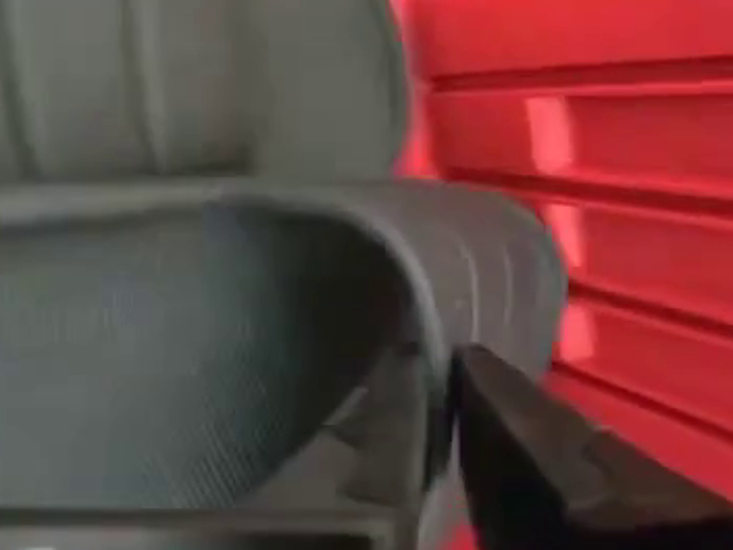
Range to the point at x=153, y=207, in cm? 15.1
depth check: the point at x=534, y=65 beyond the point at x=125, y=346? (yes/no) yes
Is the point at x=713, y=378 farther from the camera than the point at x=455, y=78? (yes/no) no
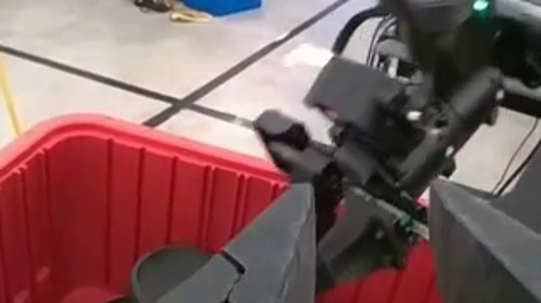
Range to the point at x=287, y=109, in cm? 296.1
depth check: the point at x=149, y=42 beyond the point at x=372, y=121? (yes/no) yes
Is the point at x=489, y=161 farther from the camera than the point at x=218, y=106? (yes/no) no
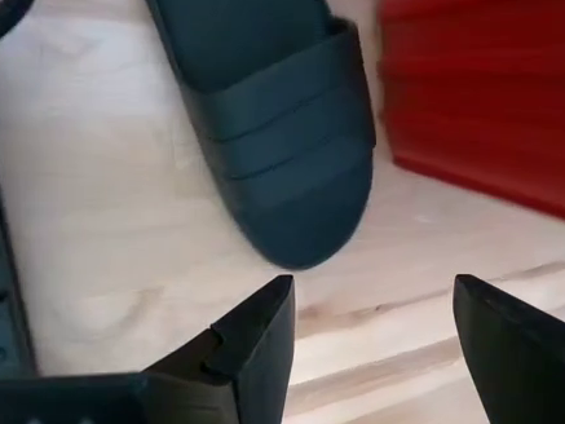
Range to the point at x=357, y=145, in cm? 21.8
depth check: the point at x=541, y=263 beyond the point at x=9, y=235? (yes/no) yes
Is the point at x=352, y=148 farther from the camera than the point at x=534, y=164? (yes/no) yes
